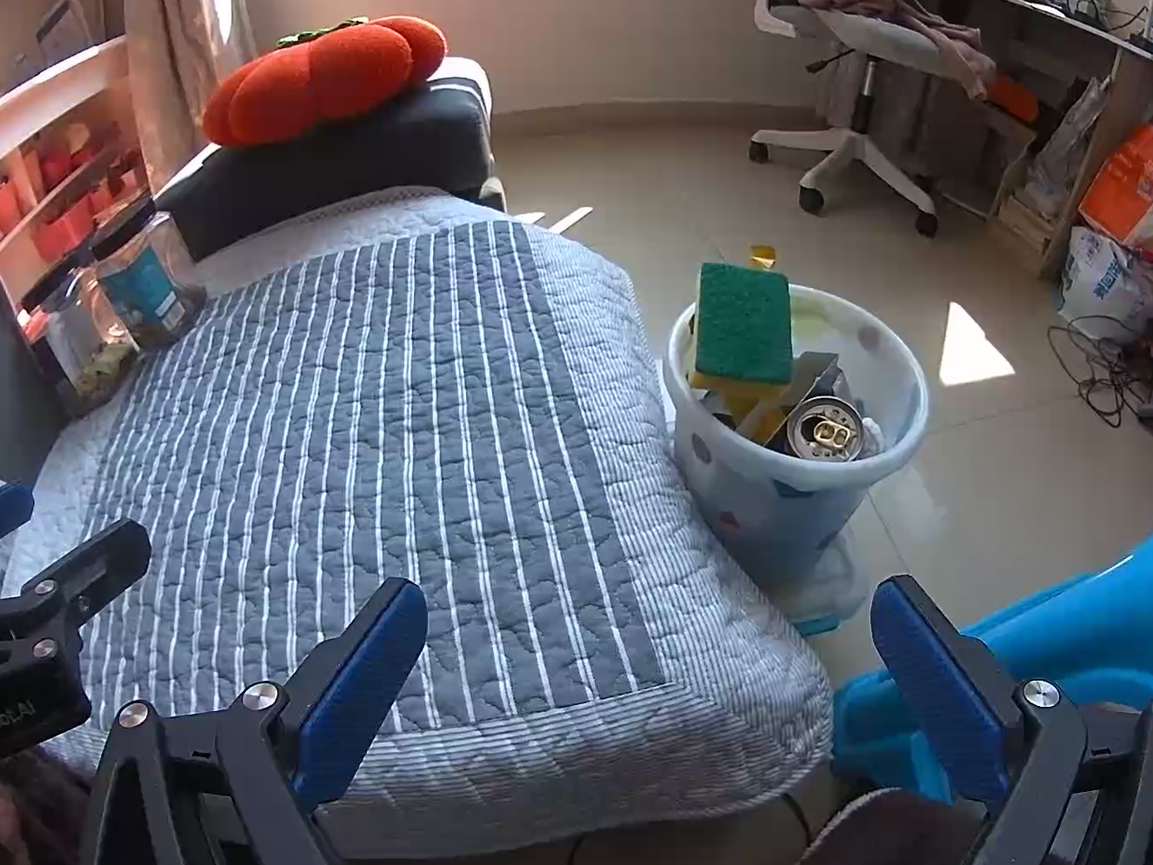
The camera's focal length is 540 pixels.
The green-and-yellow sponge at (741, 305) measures 2.3 inches across.
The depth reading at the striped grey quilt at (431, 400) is 14.8 inches.
